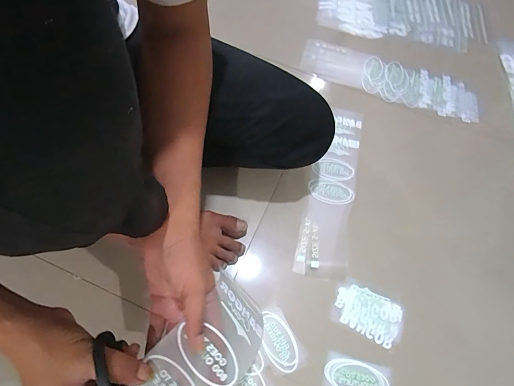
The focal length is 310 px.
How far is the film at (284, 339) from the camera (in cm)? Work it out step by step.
Edges: (262, 311), (297, 369)
Actual span ≈ 10.4 cm
Span in pixels = √((297 - 262)² + (369 - 311)²) = 68 px
Depth = focal length · actual span / span in pixels = 310 · 10.4 / 68 = 47.4 cm
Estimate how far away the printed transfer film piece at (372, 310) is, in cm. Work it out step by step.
Edges: (336, 293), (401, 331)
Actual span ≈ 12.3 cm
Span in pixels = √((401 - 336)² + (331 - 293)²) = 75 px
Depth = focal length · actual span / span in pixels = 310 · 12.3 / 75 = 50.8 cm
